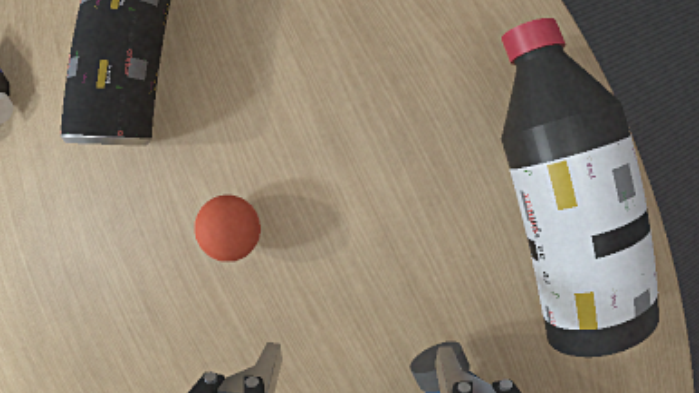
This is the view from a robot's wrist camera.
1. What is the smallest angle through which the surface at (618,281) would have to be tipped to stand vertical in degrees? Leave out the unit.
88
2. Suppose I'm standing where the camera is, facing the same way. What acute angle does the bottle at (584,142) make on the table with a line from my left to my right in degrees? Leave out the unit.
73
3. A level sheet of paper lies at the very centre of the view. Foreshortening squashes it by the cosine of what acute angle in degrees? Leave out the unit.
14
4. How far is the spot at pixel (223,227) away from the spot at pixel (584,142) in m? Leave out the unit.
0.179
